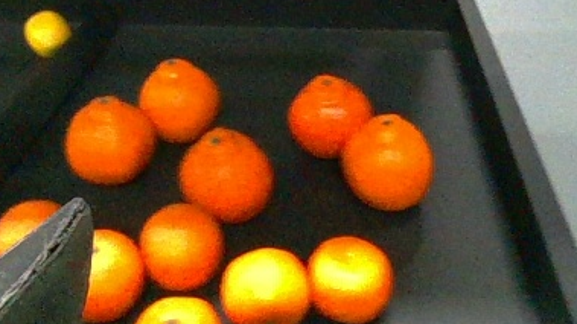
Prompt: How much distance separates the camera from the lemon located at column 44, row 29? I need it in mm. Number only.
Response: 900

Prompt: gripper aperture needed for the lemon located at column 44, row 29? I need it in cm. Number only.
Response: 6.5

